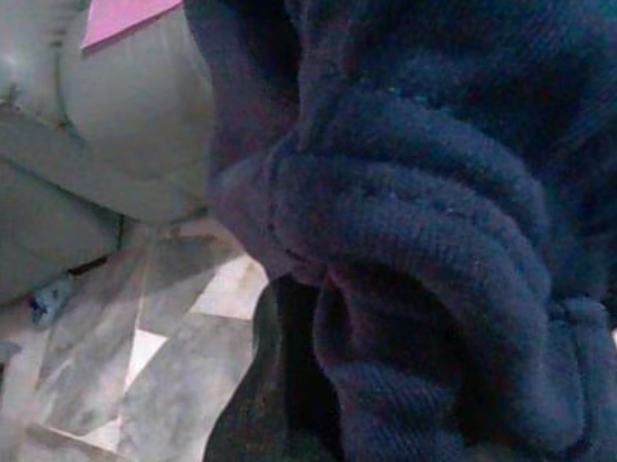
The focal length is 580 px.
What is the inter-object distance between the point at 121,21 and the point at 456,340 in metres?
0.892

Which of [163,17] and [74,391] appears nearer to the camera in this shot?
[163,17]

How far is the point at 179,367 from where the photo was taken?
1.075m

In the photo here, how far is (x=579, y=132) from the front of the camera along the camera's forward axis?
2.46 inches

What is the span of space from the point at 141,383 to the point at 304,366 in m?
1.124

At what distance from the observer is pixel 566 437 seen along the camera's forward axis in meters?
0.062

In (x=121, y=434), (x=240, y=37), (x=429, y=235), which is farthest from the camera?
(x=121, y=434)

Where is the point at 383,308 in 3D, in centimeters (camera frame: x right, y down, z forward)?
(0.8, 0.8, 5.8)

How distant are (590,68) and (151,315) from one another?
3.881ft

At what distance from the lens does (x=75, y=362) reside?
1224mm

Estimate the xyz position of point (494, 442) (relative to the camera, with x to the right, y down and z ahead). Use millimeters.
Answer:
(20, 23, 60)

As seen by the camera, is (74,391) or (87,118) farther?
(74,391)

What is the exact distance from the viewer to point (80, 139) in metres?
0.906

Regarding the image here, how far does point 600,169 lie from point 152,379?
112.1 cm

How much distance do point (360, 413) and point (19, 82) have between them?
912 mm

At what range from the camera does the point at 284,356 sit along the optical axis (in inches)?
2.61

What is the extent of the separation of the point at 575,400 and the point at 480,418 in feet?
0.044

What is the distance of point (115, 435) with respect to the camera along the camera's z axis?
1.079 metres

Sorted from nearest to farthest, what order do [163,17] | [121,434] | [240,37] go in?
1. [240,37]
2. [163,17]
3. [121,434]

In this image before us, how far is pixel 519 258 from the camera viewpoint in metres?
0.058

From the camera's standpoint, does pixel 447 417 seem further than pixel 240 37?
No

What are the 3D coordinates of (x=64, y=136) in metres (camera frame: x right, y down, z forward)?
(-0.377, -0.145, 0.900)

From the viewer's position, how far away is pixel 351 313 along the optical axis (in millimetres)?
60
